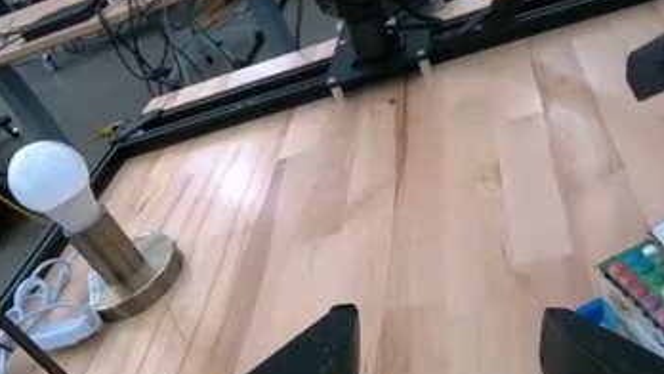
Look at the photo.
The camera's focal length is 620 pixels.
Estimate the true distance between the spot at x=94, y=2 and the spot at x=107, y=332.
186.1cm
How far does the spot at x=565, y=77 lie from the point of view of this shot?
57.7cm
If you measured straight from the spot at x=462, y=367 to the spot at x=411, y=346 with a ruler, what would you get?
4.2cm
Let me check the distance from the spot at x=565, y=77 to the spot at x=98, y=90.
361.6cm
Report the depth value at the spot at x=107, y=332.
54.2cm
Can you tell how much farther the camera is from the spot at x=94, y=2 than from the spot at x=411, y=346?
176.8cm
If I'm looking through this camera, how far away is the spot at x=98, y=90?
380.4cm
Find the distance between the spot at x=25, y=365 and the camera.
54.9cm
